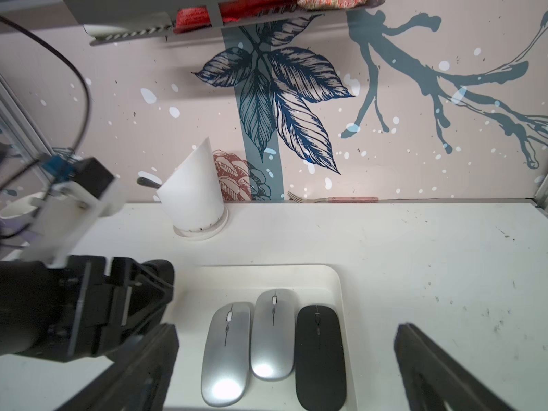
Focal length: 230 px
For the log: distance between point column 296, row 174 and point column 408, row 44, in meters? 0.328 m
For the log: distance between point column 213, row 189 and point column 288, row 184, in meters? 0.211 m
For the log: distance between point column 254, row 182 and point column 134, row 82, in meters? 0.335 m
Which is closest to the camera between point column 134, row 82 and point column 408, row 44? Point column 408, row 44
